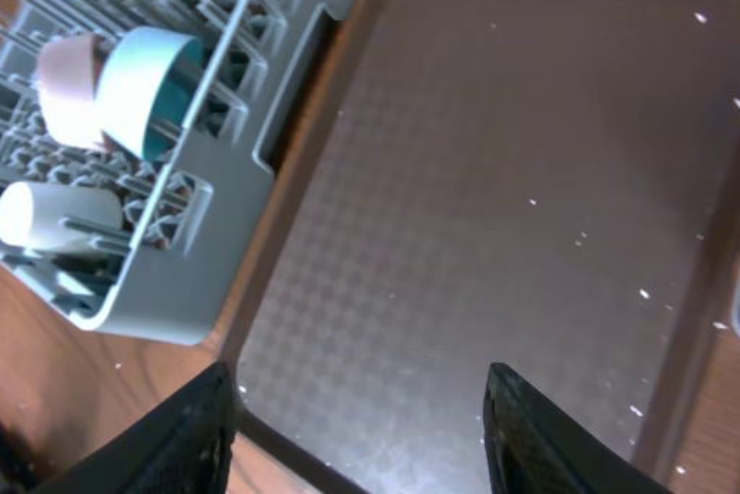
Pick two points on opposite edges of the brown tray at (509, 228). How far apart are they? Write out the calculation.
Real size ≈ 30.6 cm
Edge pixels: (301, 152), (730, 285)
Size in the image = sqrt((730 - 301)^2 + (285 - 152)^2) = 449 px
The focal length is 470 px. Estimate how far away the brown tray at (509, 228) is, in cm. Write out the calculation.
Depth = focal length * real size / size in the image = 470 * 30.6 / 449 = 32.0 cm
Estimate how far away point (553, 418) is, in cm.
7.1
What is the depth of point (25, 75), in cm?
64.1
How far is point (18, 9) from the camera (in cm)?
61.9
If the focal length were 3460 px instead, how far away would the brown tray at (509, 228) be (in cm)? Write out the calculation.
Depth = focal length * real size / size in the image = 3460 * 30.6 / 449 = 235.8 cm
